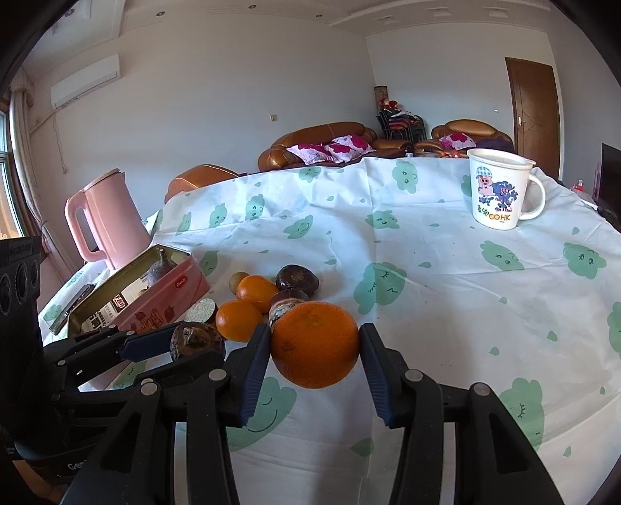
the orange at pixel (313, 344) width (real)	4 cm
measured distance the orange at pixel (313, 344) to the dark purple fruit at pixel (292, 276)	12 cm
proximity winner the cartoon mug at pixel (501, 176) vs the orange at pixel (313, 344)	The orange
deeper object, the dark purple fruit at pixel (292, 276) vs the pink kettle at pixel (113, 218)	The pink kettle
